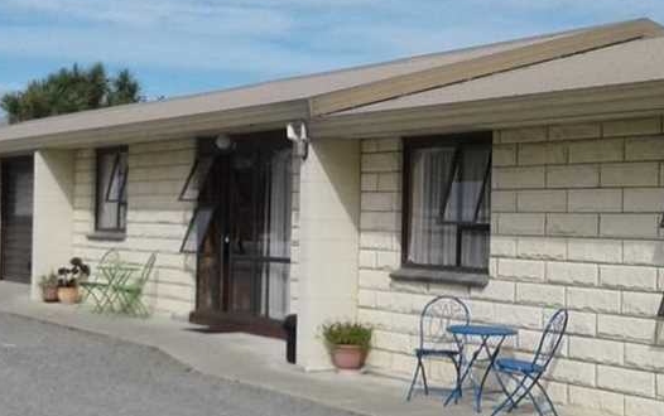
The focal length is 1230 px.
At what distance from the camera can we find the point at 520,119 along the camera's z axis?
9587 mm

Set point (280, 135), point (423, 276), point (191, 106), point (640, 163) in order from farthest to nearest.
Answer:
point (191, 106) → point (280, 135) → point (423, 276) → point (640, 163)

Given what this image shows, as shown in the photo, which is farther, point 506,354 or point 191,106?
point 191,106

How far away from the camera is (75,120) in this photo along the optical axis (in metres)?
22.2

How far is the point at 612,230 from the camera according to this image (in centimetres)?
947

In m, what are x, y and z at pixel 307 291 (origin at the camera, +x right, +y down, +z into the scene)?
(-0.24, 0.81, 11.79)

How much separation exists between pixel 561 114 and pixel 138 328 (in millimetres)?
7308

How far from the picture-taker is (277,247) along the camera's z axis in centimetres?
1422

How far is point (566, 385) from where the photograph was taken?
32.2ft

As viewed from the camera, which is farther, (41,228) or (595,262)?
(41,228)

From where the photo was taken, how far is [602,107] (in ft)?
29.1

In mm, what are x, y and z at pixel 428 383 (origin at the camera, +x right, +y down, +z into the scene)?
(874, 1595, 11120)

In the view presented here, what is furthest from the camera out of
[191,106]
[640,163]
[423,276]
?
[191,106]

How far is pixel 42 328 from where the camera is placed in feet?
49.0

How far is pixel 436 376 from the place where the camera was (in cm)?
1116

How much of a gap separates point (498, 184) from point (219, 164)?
5.43 metres

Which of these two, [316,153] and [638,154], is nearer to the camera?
[638,154]

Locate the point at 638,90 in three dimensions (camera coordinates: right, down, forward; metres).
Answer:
(2.10, -0.81, 8.52)

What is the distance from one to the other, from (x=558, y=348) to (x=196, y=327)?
6.25 meters

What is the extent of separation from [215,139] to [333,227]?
3.56m

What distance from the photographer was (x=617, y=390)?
30.7 feet

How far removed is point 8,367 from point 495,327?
15.2 feet

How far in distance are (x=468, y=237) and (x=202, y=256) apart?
5.21m
